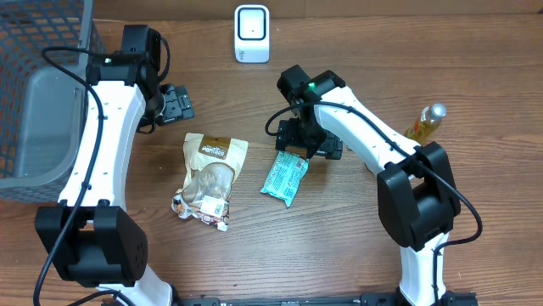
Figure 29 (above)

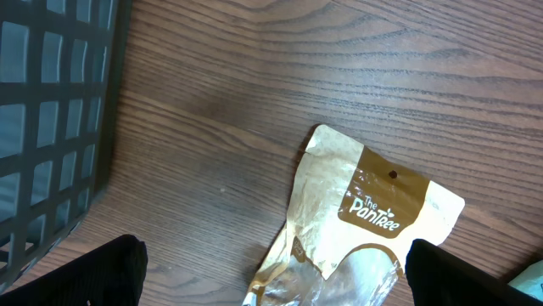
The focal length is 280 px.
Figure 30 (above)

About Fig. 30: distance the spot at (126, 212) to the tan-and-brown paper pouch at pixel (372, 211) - 0.232 m
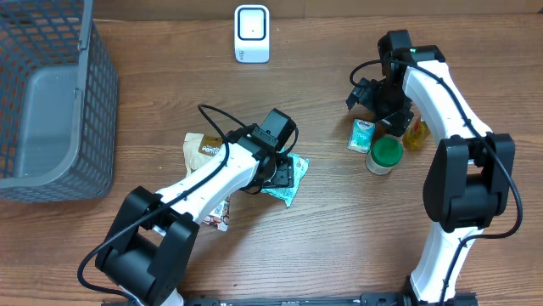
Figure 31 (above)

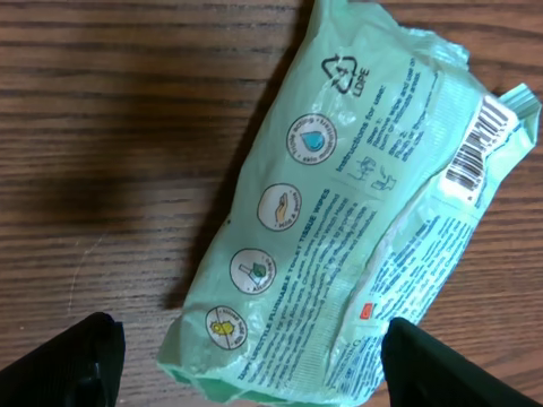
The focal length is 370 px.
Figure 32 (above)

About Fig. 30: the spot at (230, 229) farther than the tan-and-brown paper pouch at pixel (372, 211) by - 0.041 m
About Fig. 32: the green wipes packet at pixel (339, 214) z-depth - 0.100 m
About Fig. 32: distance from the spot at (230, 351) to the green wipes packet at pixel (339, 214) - 0.049 m
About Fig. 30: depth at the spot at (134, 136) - 0.253 m
